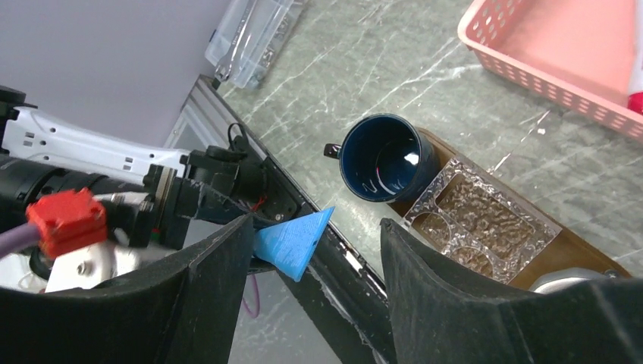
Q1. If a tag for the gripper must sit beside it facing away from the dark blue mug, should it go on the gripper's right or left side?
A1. Left

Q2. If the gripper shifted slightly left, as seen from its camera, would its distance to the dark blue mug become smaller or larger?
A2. Larger

